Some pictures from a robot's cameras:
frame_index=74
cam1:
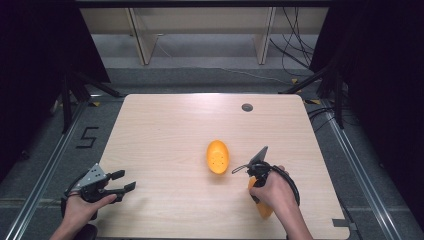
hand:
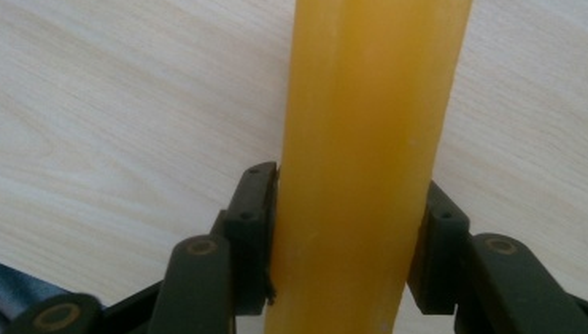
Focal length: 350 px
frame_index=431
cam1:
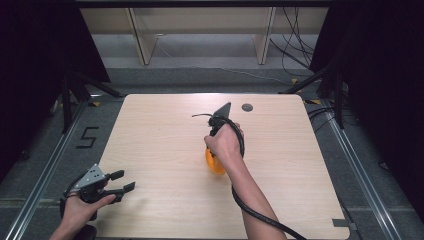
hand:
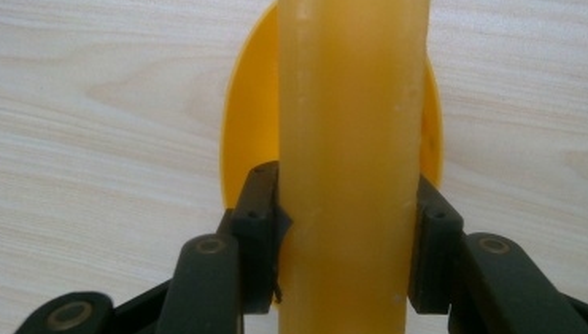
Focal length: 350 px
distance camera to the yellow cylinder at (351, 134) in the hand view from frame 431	7.0 centimetres
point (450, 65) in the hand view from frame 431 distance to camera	15.8 centimetres
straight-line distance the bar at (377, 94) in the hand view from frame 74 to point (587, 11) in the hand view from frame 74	11.2 centimetres
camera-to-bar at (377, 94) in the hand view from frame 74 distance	6.4 centimetres
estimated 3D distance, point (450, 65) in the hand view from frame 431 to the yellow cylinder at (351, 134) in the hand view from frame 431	11.4 centimetres
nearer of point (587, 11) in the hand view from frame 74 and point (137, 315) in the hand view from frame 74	point (137, 315) in the hand view from frame 74
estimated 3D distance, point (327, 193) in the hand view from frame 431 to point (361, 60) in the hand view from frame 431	2.8 centimetres
